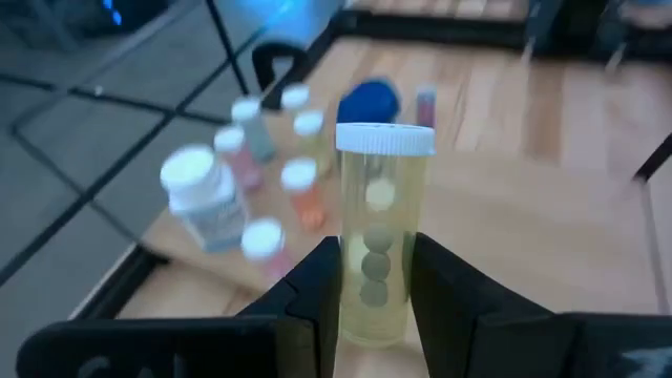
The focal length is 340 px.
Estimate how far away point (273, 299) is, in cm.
6.5
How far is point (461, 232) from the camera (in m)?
0.28
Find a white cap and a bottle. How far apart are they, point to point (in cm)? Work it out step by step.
White cap: pixel (362, 138), depth ≈ 8.4 cm
Bottle: pixel (206, 201), depth ≈ 24.7 cm
Difference in the image plane ≈ 10.4 cm
Depth difference = 24.7 − 8.4 = 16.3 cm
Straight-line distance = √(difference in the image plane² + depth difference²) = √(10.4² + 16.3²) = 19.3 cm
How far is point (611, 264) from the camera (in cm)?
24.3
